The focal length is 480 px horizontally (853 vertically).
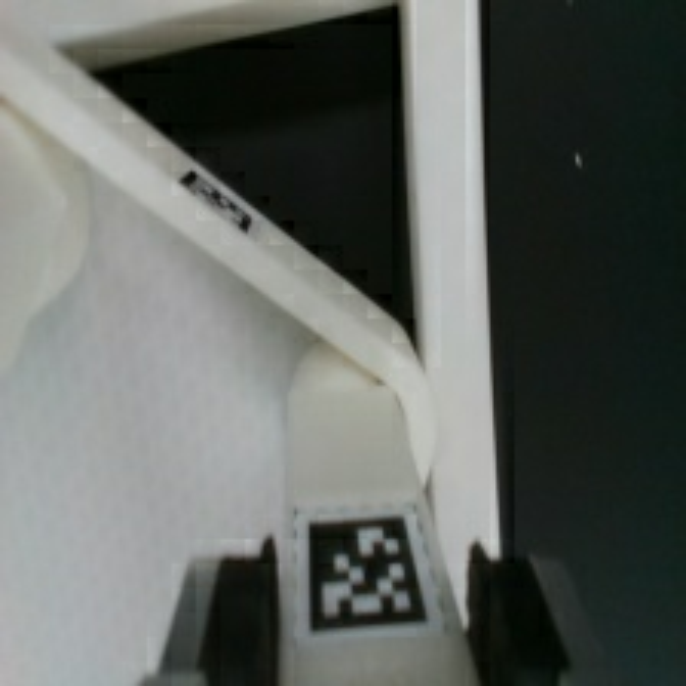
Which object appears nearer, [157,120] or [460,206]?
[460,206]

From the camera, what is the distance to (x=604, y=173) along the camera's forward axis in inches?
6.88

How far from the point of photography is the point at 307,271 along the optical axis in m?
0.145

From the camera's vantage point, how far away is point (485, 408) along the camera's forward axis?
0.510 feet

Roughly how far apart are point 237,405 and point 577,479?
0.425ft

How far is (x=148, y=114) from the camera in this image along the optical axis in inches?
6.85

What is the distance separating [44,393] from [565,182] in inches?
7.18

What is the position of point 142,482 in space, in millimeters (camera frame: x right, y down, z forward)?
(-64, 25, 151)

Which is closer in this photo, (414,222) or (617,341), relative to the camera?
(414,222)

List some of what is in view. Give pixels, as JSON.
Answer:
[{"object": "panel floor", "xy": [154, 399]}]

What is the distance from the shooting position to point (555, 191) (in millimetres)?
176

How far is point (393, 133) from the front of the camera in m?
0.173

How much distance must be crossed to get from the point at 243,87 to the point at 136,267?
0.173 ft

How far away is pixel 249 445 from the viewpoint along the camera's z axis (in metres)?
0.178

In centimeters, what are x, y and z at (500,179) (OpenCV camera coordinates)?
(5.5, -3.2, 17.6)

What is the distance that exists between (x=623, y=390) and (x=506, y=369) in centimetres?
4.4

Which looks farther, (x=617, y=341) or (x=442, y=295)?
(x=617, y=341)

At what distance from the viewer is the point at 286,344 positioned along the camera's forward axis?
0.175 metres
